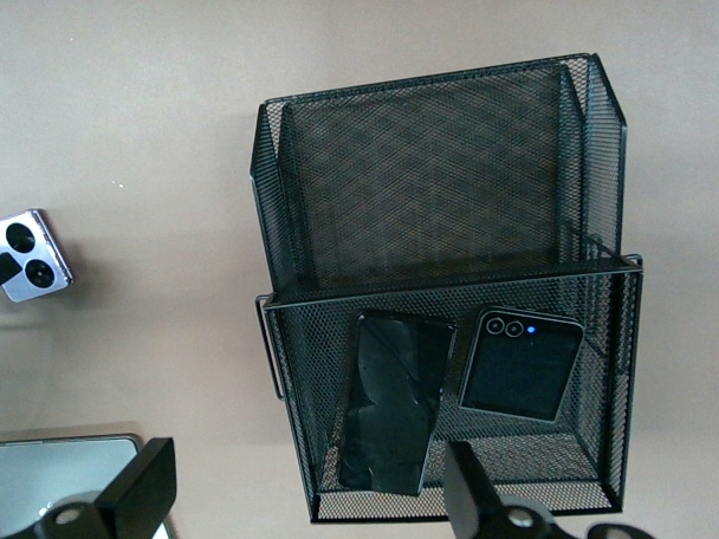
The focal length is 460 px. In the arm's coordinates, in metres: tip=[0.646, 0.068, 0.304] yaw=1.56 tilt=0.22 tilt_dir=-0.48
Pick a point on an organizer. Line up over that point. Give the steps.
Organizer: pixel (448, 195)
Going straight down, the gripper lands at: (361, 250)
Offset right in the picture ≈ 0.082 m
Offset up in the picture ≈ 0.054 m
Picture right, in the arm's axes = (cos(yaw), sin(yaw)) = (cos(1.56), sin(1.56)) = (0.011, 1.000)
Picture up, in the arm's axes = (-sin(yaw), cos(yaw)) = (-1.000, 0.011)
Move = offset right × picture right + offset up × picture up = 0.082 × (0.011, 1.000) + 0.054 × (-1.000, 0.011) = (-0.053, 0.083) m
Target = tip + move = (0.646, 0.068) + (-0.053, 0.083) = (0.593, 0.151) m
Distance to move = √((-0.053)² + 0.083²) = 0.098 m
Lined up already (within 0.02 m)? 0.098 ≥ 0.02, so no
